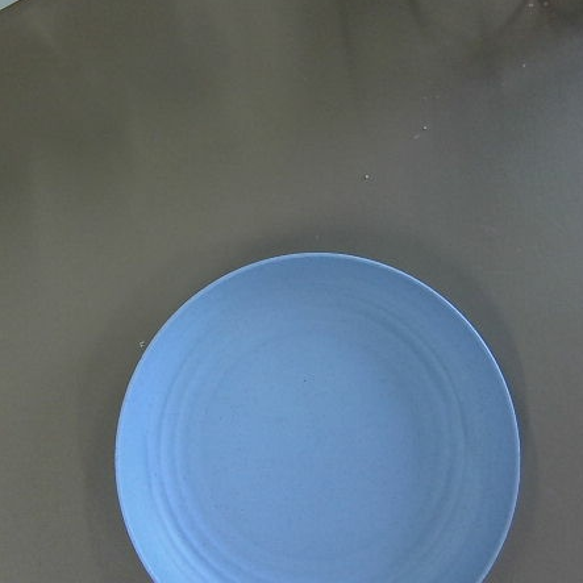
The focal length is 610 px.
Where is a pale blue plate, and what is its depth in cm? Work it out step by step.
Location: (317, 420)
Opposite edges: (119, 417), (517, 417)
Size in pixels = 517 - 119 = 398 px
True size ≈ 22.5 cm
Depth = focal length · true size / size in pixels = 610 · 22.5 / 398 = 34.5 cm
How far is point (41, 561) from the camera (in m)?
0.357
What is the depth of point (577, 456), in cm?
37.2
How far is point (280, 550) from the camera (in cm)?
35.6
